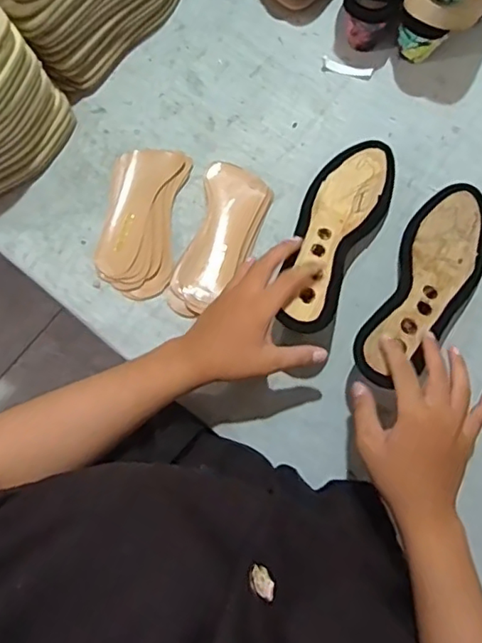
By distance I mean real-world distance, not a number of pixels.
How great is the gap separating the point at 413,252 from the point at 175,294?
0.258m

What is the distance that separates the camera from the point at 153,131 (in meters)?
0.659

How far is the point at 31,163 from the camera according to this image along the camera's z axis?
2.067ft

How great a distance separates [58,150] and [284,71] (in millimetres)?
296

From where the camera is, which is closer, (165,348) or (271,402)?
(165,348)

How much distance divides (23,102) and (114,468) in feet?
1.337

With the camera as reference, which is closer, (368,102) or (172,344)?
(172,344)

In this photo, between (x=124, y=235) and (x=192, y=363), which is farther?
(x=124, y=235)

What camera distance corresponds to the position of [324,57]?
663 mm

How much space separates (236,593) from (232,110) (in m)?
0.544

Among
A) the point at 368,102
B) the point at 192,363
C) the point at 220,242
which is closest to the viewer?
the point at 192,363

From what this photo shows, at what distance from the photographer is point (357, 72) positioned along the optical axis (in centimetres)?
65.8

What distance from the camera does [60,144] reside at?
648mm

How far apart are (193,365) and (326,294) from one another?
0.468 ft

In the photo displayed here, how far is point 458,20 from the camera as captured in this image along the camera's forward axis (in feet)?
1.849

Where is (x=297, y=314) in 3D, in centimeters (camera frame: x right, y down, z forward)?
(5.2, -1.2, 53.1)

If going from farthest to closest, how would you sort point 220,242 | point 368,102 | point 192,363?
point 368,102, point 220,242, point 192,363

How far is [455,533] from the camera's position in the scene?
472 mm

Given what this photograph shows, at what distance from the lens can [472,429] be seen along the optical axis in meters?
0.509

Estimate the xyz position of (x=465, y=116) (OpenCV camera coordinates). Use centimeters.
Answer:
(26.7, -24.7, 64.5)

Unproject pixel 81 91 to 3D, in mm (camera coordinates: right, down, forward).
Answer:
(-199, -287, 657)

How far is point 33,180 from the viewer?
2.132 feet

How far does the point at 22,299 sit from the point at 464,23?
1169 mm
